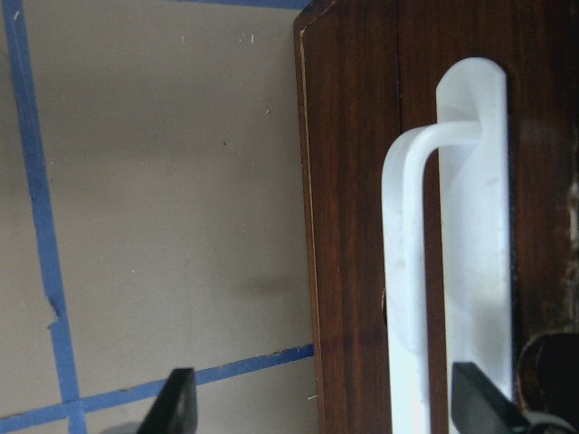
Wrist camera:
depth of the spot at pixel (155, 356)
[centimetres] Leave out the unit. 26.8
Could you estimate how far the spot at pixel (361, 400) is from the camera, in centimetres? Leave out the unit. 24.6
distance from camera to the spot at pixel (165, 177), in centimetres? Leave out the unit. 26.1
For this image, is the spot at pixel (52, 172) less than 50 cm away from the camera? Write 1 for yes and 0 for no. 1
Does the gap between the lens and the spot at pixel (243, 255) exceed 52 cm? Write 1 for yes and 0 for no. 0
